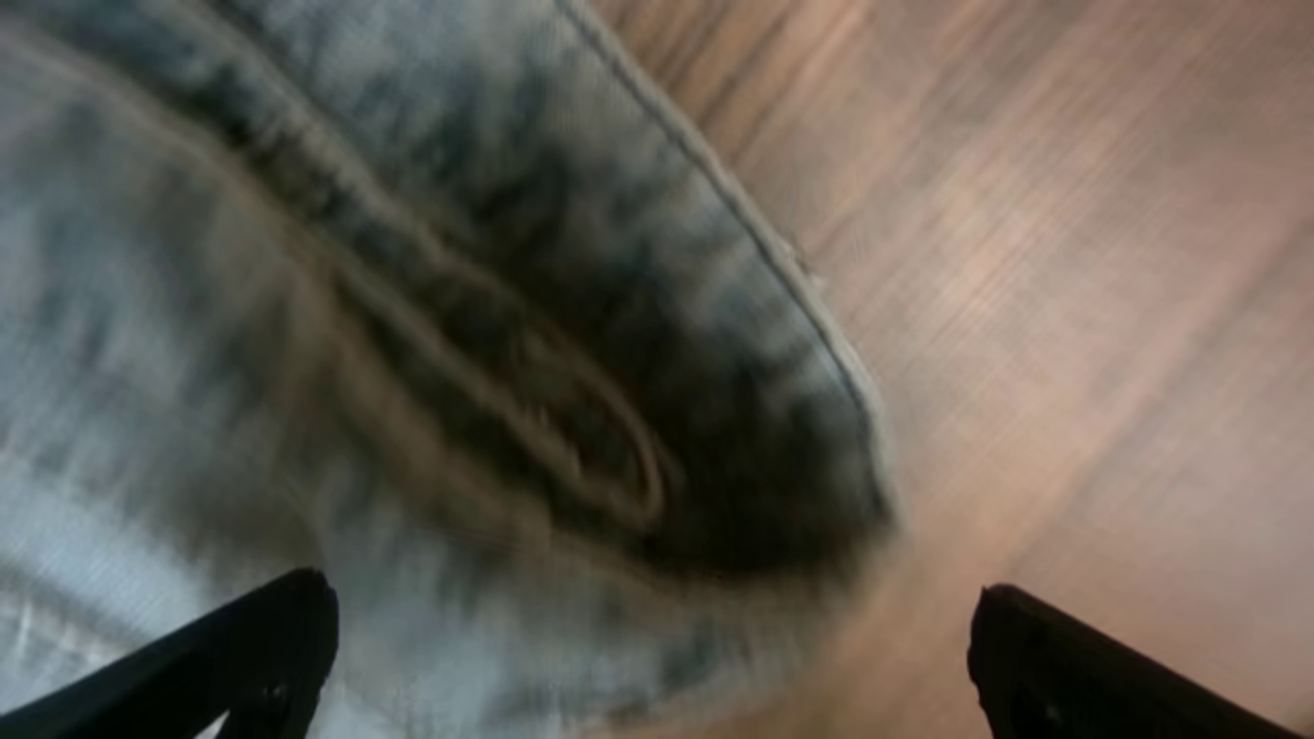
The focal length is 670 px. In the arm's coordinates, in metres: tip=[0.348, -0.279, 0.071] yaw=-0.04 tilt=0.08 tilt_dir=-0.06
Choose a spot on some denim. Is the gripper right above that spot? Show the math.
Denim: pixel (426, 352)
Spot straight below the gripper: (633, 380)
Error right in the picture ≈ -0.046 m
Error up in the picture ≈ 0.009 m
Picture right, in the arm's axes = (cos(yaw), sin(yaw)) = (cos(-0.04), sin(-0.04)) = (0.999, -0.040)
Picture up, in the arm's axes = (-sin(yaw), cos(yaw)) = (0.040, 0.999)
Move = error right * picture right + error up * picture up = -0.046 * (0.999, -0.040) + 0.009 * (0.040, 0.999) = (-0.046, 0.011) m
Goal = tip + move = (0.348, -0.279) + (-0.046, 0.011) = (0.302, -0.268) m
Length of the move = sqrt((-0.046)^2 + 0.011^2) = 0.047 m
Lined up (within 0.02 m)? 0.047 >= 0.02, so no
